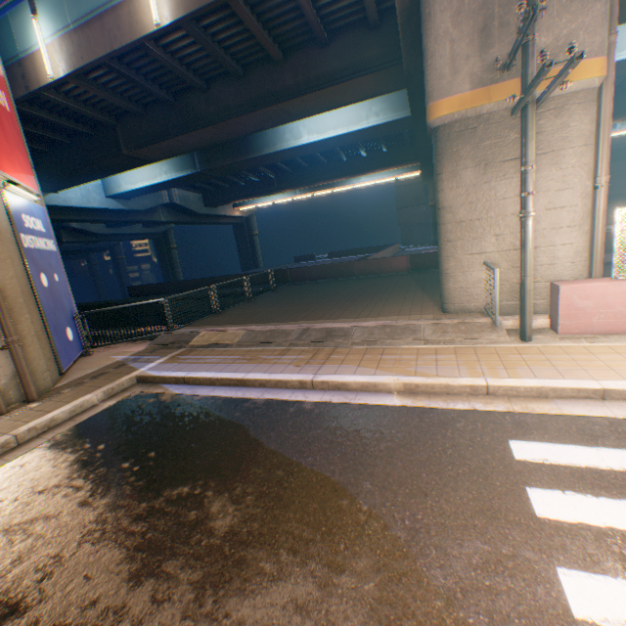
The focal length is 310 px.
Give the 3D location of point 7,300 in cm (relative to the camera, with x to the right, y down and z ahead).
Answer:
(-634, -25, 649)

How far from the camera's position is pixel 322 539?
9.32ft

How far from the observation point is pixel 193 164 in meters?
20.1

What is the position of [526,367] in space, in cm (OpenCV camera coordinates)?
(345, 88, 505)

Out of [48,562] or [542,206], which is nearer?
[48,562]

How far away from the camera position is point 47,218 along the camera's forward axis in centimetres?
915

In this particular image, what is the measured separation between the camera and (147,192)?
2350 cm

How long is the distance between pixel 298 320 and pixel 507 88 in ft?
24.0

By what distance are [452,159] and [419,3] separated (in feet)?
13.0

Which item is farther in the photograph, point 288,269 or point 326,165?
point 326,165

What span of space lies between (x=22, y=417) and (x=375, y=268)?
15.4m

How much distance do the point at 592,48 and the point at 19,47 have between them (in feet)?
57.7

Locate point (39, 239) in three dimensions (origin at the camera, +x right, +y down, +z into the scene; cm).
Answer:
(-716, -193, 820)

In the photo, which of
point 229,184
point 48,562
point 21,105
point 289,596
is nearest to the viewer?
point 289,596

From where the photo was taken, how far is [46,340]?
735 centimetres

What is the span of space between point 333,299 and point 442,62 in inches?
299

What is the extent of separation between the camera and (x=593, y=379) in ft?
14.6

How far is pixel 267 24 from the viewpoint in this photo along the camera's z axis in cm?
1027

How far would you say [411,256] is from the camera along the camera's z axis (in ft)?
55.0

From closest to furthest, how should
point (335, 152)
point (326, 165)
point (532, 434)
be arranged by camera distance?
1. point (532, 434)
2. point (335, 152)
3. point (326, 165)

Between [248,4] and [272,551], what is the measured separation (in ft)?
43.2

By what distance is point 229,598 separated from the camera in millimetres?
2463
